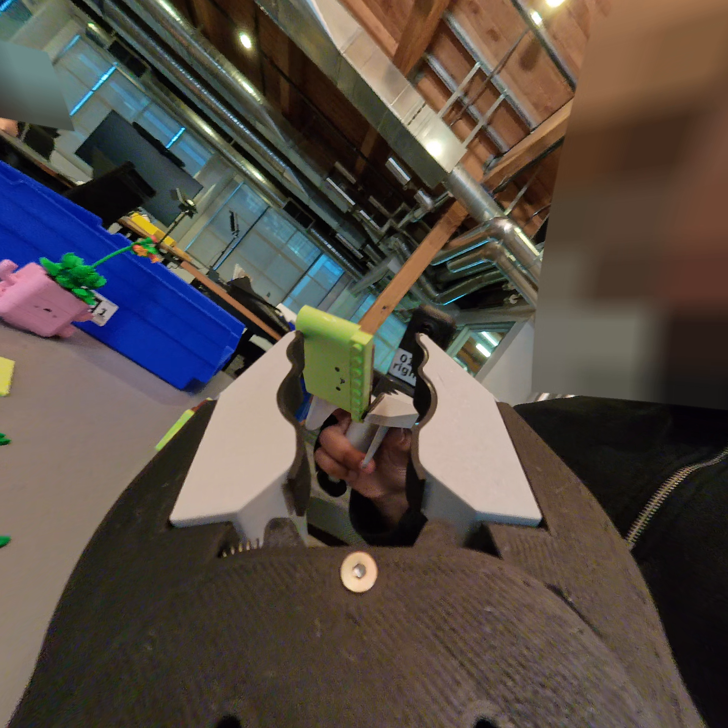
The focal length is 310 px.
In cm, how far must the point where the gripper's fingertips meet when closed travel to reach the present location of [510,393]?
342.4

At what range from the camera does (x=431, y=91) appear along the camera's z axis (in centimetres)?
285.6

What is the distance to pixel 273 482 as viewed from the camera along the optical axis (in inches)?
2.68

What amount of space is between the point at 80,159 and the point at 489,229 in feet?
20.91

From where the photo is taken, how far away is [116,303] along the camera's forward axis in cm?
35.6

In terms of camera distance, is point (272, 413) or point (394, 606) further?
point (272, 413)

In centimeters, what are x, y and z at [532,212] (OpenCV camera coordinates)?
(178.8, -160.7, 323.3)

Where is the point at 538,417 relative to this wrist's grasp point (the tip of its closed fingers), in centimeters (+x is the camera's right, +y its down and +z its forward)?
(21.5, 8.0, 22.3)

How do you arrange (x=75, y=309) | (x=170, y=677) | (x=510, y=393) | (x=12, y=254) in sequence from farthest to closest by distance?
(x=510, y=393)
(x=12, y=254)
(x=75, y=309)
(x=170, y=677)

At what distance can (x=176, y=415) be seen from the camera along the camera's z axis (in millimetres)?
334

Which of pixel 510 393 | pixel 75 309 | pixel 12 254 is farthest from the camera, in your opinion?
pixel 510 393

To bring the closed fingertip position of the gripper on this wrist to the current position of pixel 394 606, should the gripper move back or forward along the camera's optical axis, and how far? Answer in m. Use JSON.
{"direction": "back", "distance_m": 0.106}

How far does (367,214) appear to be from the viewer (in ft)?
14.60

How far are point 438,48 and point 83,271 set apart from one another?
356.2cm

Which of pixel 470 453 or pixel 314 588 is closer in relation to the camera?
pixel 314 588

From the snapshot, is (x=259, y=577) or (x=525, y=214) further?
(x=525, y=214)

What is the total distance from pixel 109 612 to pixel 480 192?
3.14 meters

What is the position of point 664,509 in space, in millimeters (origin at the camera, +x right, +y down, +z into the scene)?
(223, 108, 227)

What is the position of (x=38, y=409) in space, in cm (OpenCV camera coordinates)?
(-22.5, 3.1, 21.1)

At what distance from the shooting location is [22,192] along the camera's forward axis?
12.38 inches

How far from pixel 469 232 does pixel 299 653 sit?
3.18 m

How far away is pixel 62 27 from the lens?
484.9 centimetres

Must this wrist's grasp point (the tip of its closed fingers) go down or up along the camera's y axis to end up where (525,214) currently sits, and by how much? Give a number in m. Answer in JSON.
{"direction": "up", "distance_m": 1.571}

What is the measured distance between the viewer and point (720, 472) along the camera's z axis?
8.80 inches

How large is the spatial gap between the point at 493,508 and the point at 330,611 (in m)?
0.04

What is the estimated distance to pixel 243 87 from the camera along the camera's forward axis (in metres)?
3.92

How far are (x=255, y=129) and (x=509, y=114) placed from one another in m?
3.79
